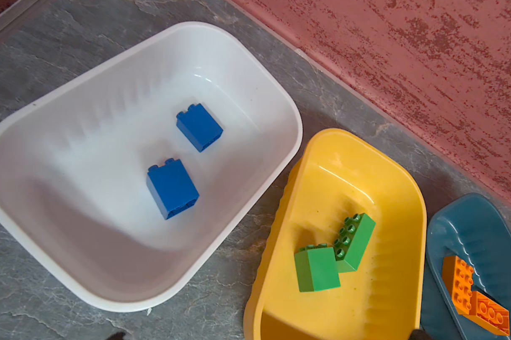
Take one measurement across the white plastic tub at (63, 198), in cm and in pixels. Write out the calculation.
Real size ≈ 24.5 cm
Edges: (36, 260), (247, 49)
Size in the image = √((247 - 36)² + (260 - 49)²) = 298 px
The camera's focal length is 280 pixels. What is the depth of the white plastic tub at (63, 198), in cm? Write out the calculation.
Depth = focal length × real size / size in the image = 280 × 24.5 / 298 = 23.0 cm
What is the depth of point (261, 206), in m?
0.321
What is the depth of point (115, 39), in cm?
31.4
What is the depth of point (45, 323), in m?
0.220
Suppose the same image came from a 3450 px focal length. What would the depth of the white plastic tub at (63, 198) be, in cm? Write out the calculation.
Depth = focal length × real size / size in the image = 3450 × 24.5 / 298 = 283.6 cm
